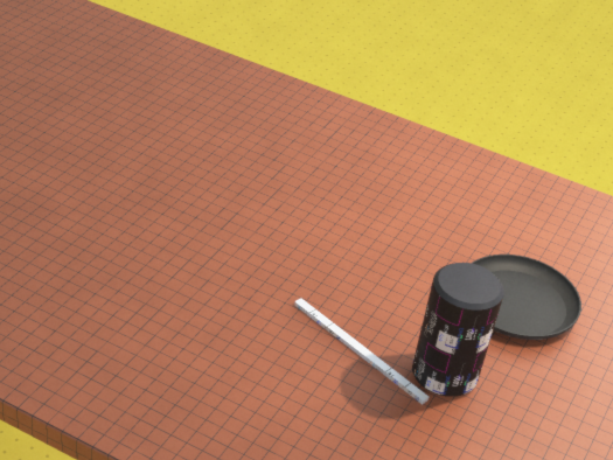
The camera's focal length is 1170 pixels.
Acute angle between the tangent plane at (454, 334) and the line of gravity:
0°
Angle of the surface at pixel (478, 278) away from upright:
90°
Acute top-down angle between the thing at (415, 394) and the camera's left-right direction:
46°
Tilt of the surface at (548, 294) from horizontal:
0°
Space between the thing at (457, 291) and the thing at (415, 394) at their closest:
0.6 cm
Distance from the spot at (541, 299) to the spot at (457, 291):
22.3 cm
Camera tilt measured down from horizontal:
38°
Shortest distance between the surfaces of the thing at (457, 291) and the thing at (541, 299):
4.8 cm
